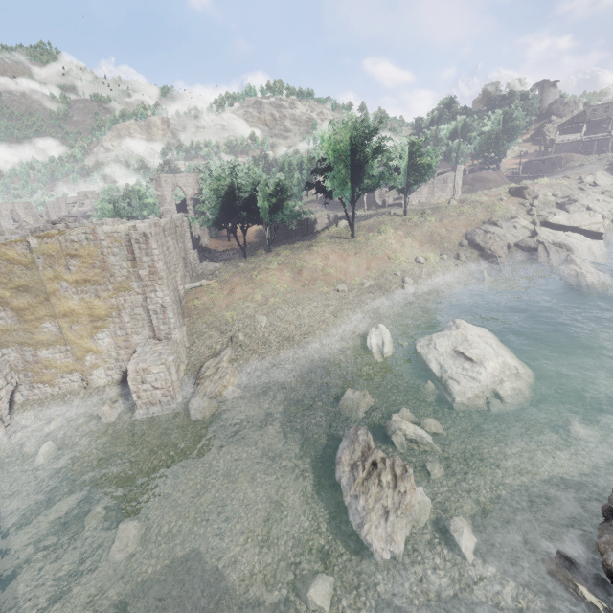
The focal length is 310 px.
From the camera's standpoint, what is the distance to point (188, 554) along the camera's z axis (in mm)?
10875

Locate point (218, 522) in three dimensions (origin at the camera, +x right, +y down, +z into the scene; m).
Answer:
(-3.35, 8.26, 11.73)

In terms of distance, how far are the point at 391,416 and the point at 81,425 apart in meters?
16.8

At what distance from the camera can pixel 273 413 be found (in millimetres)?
16422

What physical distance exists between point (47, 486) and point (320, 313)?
61.2ft

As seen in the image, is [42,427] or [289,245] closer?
[42,427]

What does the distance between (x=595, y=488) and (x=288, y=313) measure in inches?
747

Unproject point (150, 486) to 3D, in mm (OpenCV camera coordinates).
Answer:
(-6887, 7947, 13562)

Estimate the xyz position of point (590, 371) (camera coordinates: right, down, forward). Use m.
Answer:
(16.49, 3.75, 17.80)

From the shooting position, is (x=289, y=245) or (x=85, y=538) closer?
(x=85, y=538)

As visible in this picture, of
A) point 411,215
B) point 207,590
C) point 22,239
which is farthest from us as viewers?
point 411,215

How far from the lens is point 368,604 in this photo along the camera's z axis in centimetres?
877

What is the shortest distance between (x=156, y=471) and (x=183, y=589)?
17.7 feet

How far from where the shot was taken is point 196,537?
445 inches

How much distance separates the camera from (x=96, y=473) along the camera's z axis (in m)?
14.5

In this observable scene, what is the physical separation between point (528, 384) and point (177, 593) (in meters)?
18.0

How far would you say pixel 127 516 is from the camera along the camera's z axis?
1213 cm

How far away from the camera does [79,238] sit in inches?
669

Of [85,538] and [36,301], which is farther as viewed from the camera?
[36,301]

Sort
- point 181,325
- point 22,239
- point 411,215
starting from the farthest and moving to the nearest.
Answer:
point 411,215 > point 181,325 > point 22,239

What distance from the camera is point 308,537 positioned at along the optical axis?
10.7 metres

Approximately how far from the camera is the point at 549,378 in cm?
1742

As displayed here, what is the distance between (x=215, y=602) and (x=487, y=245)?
37405 millimetres
